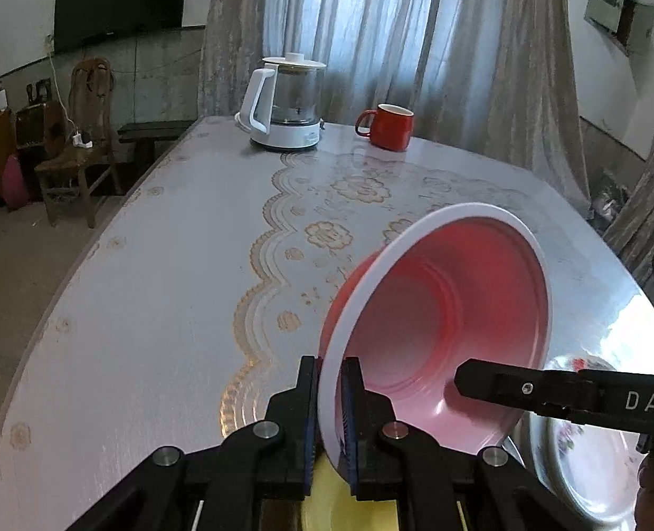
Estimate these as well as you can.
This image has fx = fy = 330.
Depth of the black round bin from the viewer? I don't see the black round bin anywhere in the frame.
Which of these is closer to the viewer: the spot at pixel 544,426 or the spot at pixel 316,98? The spot at pixel 544,426 sits closer.
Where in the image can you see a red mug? 388,126
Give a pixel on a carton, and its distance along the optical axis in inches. There isn't a carton in this view.
